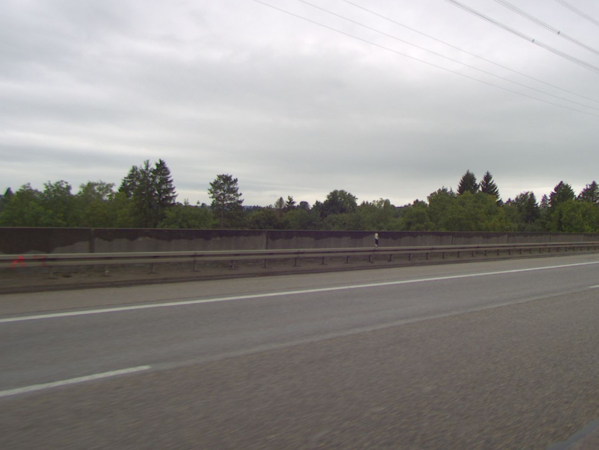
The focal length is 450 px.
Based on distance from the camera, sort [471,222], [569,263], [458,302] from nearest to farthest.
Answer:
[458,302] → [569,263] → [471,222]

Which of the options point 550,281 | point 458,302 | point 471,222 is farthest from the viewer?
point 471,222

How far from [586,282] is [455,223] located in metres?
55.1

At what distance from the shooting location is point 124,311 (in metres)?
8.42

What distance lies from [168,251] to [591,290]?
1178 cm

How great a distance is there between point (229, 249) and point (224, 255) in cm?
25

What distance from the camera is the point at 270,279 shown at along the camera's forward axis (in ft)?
44.1

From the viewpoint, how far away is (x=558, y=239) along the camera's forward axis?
31.9 metres

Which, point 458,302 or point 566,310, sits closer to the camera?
point 566,310

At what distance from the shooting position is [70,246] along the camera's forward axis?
44.6 feet

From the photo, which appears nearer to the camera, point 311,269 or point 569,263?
point 311,269

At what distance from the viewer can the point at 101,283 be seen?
1234 cm

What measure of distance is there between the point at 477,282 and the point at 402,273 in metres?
3.13

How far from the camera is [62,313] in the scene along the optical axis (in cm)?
806

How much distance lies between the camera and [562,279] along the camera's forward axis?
13864 mm

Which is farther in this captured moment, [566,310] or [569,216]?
[569,216]

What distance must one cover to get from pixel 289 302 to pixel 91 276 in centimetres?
660

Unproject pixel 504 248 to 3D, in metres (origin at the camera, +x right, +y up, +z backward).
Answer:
(12.83, -1.42, -27.55)

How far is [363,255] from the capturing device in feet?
67.0

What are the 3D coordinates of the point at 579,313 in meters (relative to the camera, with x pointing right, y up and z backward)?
(5.16, -1.55, -7.99)

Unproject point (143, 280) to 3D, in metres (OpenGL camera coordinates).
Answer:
(-4.33, -1.48, -13.00)

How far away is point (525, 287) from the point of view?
11764 mm

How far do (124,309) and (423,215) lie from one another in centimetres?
6220
